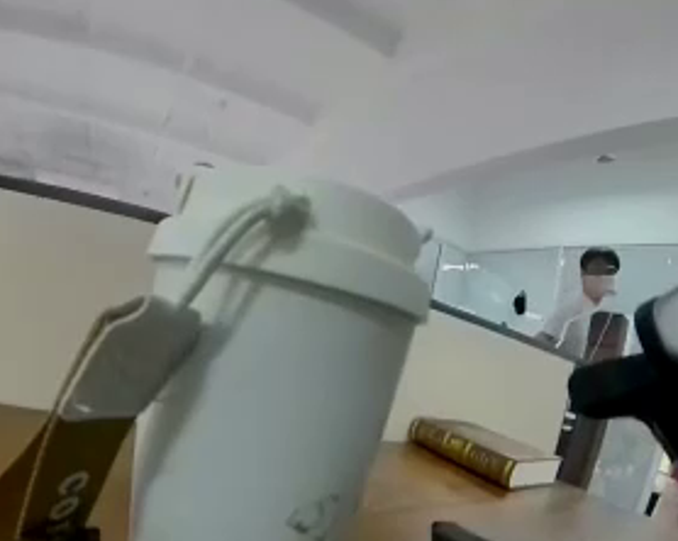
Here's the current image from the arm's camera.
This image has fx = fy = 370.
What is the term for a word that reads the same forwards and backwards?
Such a word is called a palindrome.

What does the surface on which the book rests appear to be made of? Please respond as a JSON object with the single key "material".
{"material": "wood"}

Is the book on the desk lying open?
No, it is closed.

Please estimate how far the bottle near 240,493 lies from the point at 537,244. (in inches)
183.9 inches

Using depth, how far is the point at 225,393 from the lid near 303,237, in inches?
1.5 inches

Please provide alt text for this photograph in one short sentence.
A pale lidded cup with a strap stands on a desk near a book, with a person in the background.

